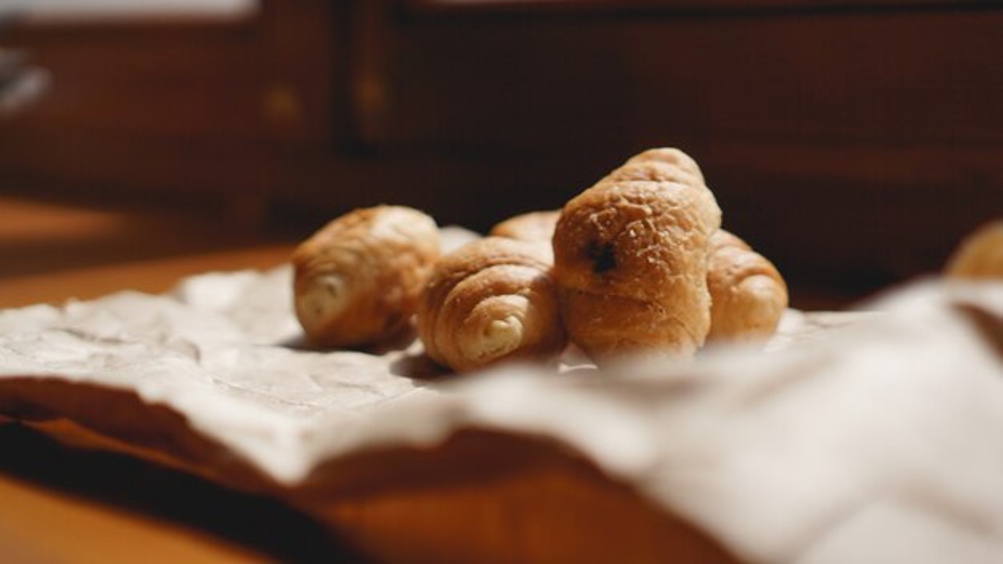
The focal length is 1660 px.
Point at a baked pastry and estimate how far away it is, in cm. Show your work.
Position in the image: (638, 258)
Edge pixels: (617, 354), (660, 149)
Size in the image = √((660 - 617)² + (354 - 149)²) = 209 px
Actual size ≈ 7.5 cm
Distance = focal length · actual size / size in the image = 1660 · 7.5 / 209 = 59.6 cm
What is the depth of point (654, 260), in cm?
58.4
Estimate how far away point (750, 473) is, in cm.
41.5
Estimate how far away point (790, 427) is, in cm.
42.3
